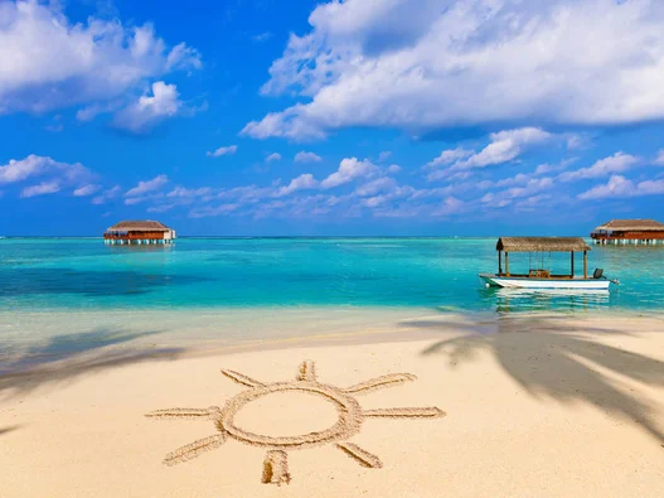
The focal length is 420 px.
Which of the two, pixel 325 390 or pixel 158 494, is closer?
pixel 158 494

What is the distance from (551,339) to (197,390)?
734cm

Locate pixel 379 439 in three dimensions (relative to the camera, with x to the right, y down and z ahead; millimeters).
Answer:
(520, 2079, 4637)

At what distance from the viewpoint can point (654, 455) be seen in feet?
14.2

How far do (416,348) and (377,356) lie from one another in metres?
0.99

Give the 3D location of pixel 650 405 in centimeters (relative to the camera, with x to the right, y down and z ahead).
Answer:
(411, 202, 556)

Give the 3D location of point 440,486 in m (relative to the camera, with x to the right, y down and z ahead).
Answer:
(0.98, 2.16, 3.87)

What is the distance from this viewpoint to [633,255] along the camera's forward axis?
46886 millimetres

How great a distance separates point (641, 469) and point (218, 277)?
24.4m

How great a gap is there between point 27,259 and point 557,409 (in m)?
53.6

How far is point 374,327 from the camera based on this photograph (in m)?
12.2

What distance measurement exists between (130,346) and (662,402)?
9.97m

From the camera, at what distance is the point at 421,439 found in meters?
4.69

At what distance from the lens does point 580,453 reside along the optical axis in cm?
443

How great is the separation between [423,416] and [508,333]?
6432mm

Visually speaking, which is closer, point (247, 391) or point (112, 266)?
point (247, 391)

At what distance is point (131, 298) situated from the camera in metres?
17.8

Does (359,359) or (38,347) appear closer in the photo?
(359,359)

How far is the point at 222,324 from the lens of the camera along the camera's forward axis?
40.8 ft

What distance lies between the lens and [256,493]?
12.2ft

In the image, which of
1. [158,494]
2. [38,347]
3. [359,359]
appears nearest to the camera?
[158,494]

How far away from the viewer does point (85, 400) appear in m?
5.97

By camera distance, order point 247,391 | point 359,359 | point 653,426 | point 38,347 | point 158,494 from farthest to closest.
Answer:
point 38,347, point 359,359, point 247,391, point 653,426, point 158,494
